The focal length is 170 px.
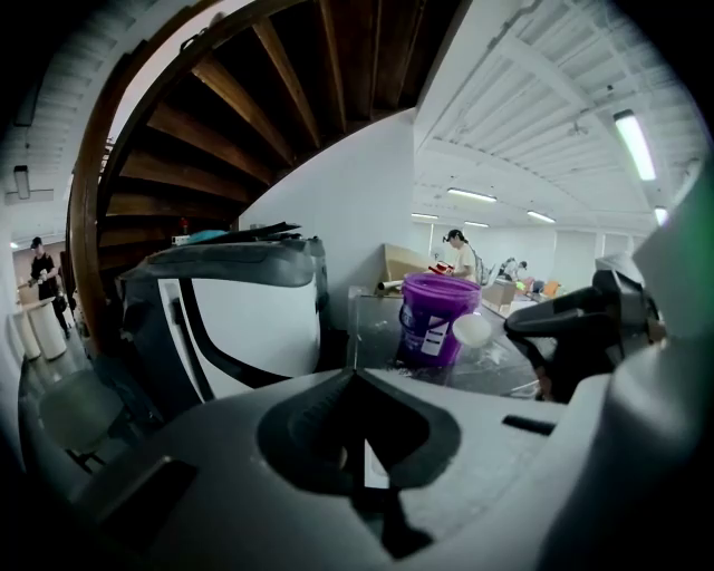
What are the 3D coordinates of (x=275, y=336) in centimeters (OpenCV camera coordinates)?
(-19.5, 12.5, 38.5)

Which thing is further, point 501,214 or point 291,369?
point 501,214

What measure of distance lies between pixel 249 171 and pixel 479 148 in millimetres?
2913

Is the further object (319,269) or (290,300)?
(319,269)

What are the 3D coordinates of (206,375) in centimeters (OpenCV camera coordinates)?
(-38.7, 23.7, 32.8)

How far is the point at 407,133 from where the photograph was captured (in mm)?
1257

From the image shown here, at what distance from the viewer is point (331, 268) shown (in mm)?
1625

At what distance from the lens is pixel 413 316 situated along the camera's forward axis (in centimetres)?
31.3

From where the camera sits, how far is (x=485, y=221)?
15.372 ft

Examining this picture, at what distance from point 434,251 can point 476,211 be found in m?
2.263

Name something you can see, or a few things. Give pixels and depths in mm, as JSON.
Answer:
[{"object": "purple tub", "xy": [435, 318], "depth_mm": 278}]

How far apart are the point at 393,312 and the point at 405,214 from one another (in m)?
1.276

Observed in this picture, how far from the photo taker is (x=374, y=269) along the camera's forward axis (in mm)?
1641

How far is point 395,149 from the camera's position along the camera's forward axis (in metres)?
1.306

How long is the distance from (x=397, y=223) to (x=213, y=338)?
5.237 ft

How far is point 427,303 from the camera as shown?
281mm

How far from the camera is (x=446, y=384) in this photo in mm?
254

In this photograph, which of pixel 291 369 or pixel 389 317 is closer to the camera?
pixel 291 369
